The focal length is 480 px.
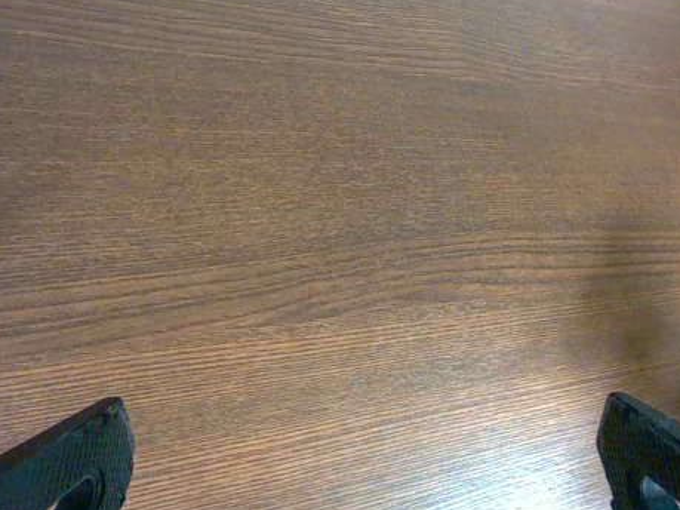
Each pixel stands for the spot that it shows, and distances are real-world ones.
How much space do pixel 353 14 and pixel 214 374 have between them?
27.0 centimetres

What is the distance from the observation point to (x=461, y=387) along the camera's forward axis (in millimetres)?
283

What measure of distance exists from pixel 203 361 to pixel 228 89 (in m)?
0.164

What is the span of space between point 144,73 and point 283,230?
4.84 inches

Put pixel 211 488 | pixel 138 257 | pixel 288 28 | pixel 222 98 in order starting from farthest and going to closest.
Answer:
pixel 288 28
pixel 222 98
pixel 138 257
pixel 211 488

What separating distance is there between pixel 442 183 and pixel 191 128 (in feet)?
0.538

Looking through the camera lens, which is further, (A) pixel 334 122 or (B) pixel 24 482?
(A) pixel 334 122

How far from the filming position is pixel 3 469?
6.8 cm

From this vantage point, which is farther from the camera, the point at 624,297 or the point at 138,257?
the point at 624,297

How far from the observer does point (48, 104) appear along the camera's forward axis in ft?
0.864

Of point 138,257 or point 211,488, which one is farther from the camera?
point 138,257

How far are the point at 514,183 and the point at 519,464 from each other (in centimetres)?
19.2

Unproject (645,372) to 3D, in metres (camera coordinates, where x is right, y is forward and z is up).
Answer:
(0.218, 0.329, -0.084)

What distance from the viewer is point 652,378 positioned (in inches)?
12.99

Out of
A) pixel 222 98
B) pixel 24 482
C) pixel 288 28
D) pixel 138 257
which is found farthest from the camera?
pixel 288 28

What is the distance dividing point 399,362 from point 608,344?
163mm

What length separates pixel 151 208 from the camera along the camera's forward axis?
0.861 ft

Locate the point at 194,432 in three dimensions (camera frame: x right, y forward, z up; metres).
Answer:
(-0.069, 0.235, -0.085)

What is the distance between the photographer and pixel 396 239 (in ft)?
0.992

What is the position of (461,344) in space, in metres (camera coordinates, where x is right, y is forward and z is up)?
(0.075, 0.292, -0.055)

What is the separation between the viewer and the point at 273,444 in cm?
24.3

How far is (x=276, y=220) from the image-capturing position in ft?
0.925

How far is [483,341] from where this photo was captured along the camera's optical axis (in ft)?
0.977
